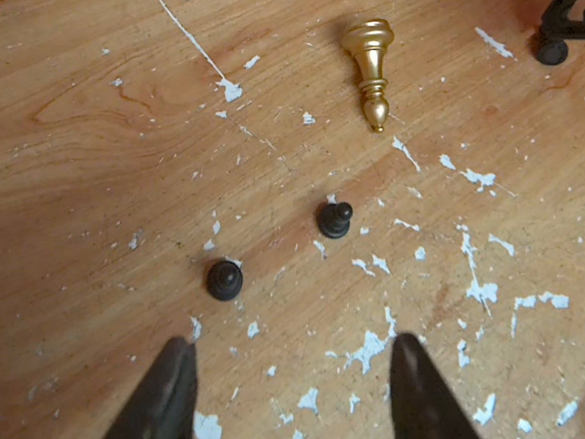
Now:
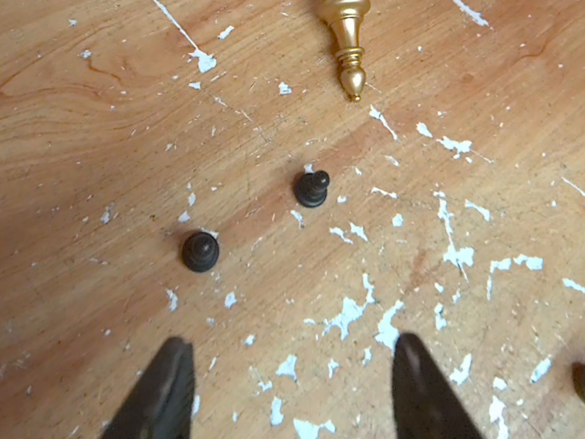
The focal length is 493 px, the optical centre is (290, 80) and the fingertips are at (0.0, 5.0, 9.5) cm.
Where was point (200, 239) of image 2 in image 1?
[224, 268]
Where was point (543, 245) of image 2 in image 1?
[569, 282]
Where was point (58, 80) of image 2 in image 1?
[91, 107]
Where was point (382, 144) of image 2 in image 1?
[404, 175]
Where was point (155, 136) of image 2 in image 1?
[182, 164]
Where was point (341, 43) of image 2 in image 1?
[364, 74]
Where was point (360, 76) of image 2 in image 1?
[384, 107]
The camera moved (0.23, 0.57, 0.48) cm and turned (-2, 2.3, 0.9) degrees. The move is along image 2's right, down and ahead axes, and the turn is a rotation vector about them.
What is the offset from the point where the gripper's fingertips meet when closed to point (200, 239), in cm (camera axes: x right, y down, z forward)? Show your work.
Match in image 1: (224, 268)
Lens distortion: small, but non-square pixels can throw off triangulation
Estimated depth ≈ 20.9 cm
Right of the camera ≈ -3.8 cm
Down from the camera ≈ 6.3 cm
Offset = (right, down, depth) - fingertips = (-3.8, 6.3, 20.9) - (0.0, 5.0, 9.5) = (-3.8, 1.3, 11.4) cm
Is that point where the fingertips would close? no
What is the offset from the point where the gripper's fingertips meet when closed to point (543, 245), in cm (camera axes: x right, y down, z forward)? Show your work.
Match in image 1: (569, 282)
Lens distortion: small
With the camera's turn undone = (569, 282) rotated by (2, -2.3, -0.9) degrees = (543, 254)
Parallax in y = 254 - 245 = 9 px, too small to triangulate
Estimated depth ≈ 25.9 cm
Right of the camera ≈ 13.3 cm
Down from the camera ≈ 8.1 cm
Offset = (right, down, depth) - fingertips = (13.3, 8.1, 25.9) - (0.0, 5.0, 9.5) = (13.3, 3.1, 16.4) cm
Is that point where the fingertips would close? no
